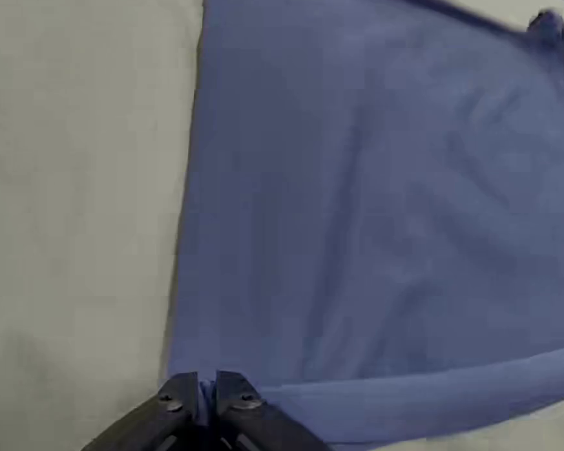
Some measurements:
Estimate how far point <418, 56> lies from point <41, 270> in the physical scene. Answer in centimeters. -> Somewhere around 33.7 cm.
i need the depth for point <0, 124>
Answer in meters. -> The depth is 0.155 m.
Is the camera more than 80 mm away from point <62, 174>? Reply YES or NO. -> YES
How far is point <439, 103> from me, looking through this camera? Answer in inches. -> 10.8 in, roughly.
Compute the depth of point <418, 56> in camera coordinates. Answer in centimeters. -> The camera is 30.4 cm from point <418, 56>.
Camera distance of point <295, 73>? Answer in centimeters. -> 24.0 cm from the camera.
